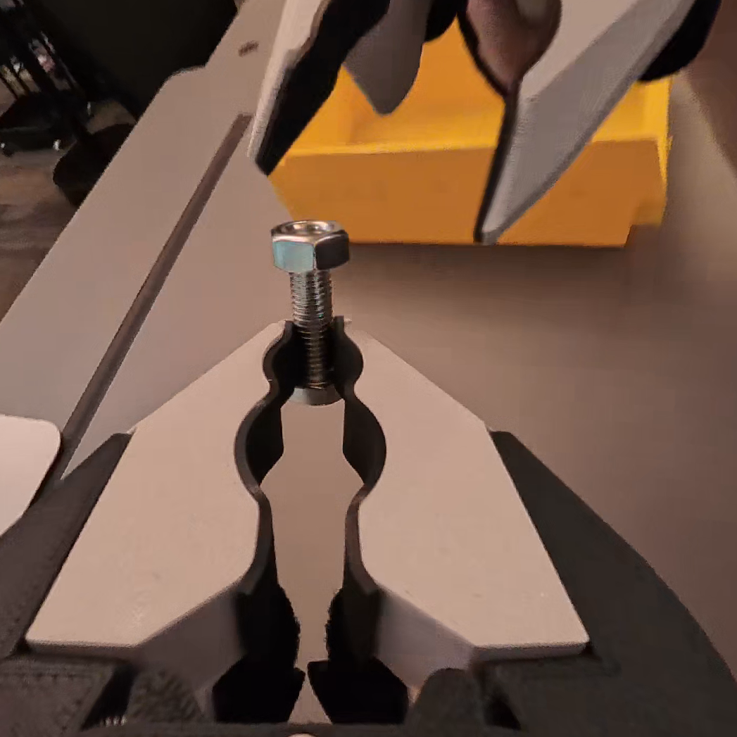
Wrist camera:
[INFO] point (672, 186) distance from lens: 46 centimeters
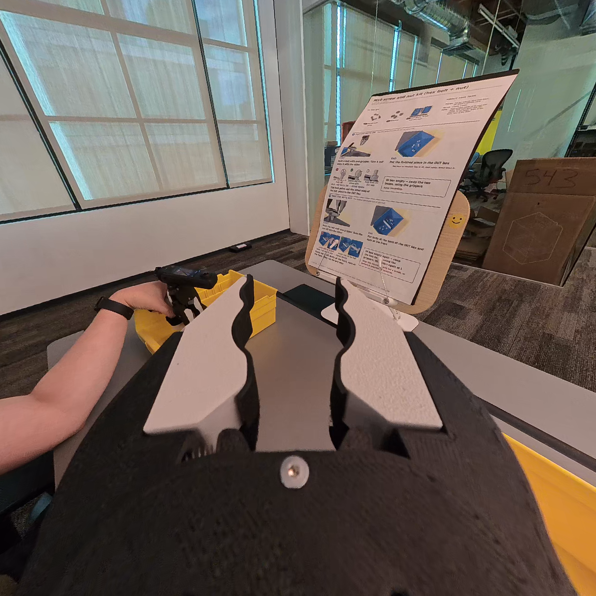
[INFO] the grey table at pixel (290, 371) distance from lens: 54 centimeters
